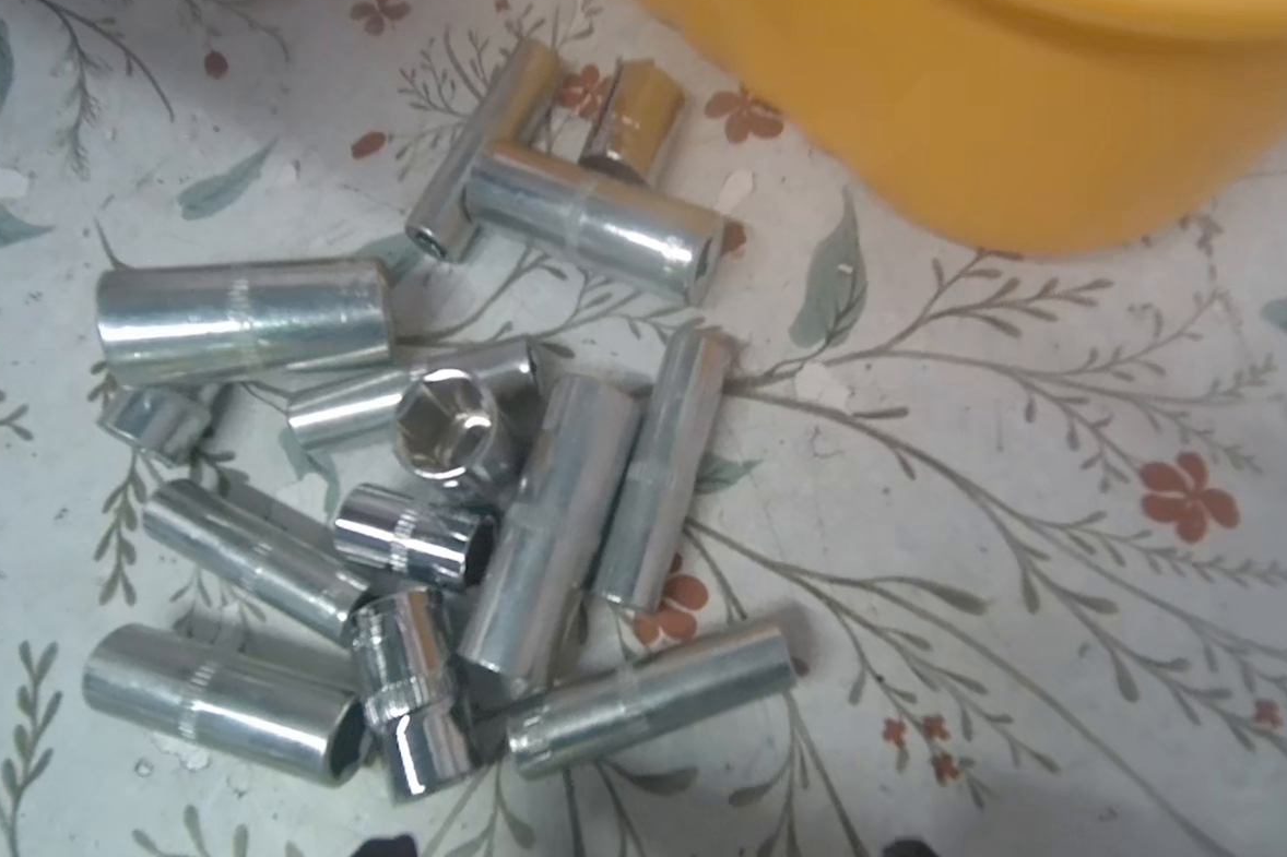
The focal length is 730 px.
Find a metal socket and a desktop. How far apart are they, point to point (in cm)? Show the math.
Metal socket: pixel (417, 506), depth ≈ 13.1 cm
Desktop: pixel (1248, 789), depth ≈ 11.1 cm
Offset across the image ≈ 13.8 cm
Depth offset = 13.1 - 11.1 = 2.0 cm
Distance = √(offset across the image² + depth offset²) = √(13.8² + 2.0²) = 13.9 cm
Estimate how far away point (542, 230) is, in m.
0.14
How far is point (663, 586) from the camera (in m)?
0.13
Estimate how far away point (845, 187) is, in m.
0.15
